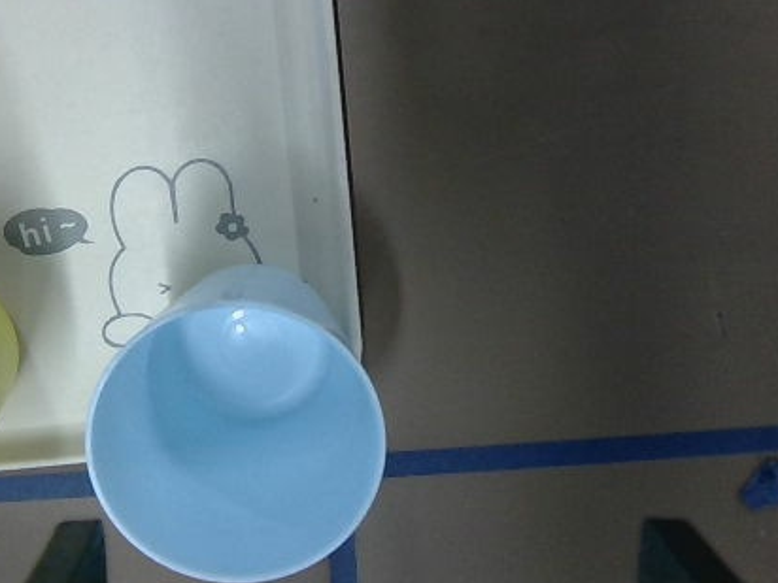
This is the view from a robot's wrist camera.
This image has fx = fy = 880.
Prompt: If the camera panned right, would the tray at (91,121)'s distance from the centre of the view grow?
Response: Yes

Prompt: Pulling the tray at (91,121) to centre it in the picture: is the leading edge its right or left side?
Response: Right

